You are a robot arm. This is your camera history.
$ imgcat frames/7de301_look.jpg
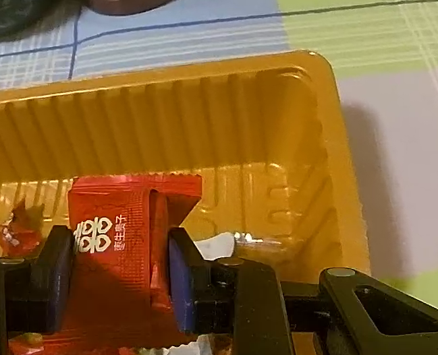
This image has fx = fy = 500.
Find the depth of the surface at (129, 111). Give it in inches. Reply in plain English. Looks like 11 in.
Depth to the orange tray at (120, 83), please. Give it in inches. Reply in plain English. The orange tray at (120, 83) sits about 11 in away.
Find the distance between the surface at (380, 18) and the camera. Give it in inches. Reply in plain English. Around 14 in.
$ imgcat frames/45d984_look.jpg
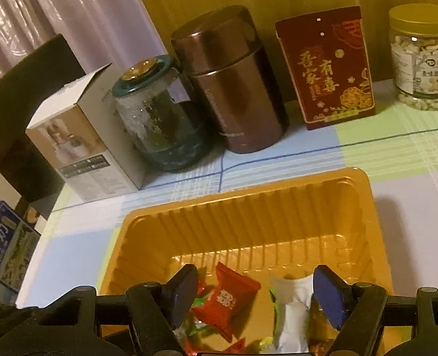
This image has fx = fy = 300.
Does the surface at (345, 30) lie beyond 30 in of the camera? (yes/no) No
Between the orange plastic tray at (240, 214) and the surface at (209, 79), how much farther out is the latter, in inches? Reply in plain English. About 3 in.
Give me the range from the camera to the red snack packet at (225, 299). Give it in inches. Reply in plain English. I'd estimate 10 in.
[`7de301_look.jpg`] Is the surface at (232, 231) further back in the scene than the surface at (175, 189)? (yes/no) Yes
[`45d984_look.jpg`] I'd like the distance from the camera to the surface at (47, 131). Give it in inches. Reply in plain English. 16 in or so.
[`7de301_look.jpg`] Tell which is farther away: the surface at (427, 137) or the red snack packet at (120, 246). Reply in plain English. The surface at (427, 137) is the more distant one.
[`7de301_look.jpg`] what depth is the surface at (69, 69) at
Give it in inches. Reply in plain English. Roughly 15 in.
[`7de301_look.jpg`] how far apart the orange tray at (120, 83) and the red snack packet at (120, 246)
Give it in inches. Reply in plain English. The distance is about 6 in.
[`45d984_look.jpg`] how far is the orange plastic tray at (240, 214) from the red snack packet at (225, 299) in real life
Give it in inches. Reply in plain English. Around 3 in.
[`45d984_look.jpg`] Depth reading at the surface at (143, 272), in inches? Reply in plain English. Somewhere near 13 in.
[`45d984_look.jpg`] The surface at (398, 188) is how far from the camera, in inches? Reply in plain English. Its depth is about 11 in.
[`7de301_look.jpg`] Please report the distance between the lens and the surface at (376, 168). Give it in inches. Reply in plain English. I'd estimate 12 in.
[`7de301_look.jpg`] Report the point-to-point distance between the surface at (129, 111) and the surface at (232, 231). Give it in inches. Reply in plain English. Roughly 4 in in a straight line.
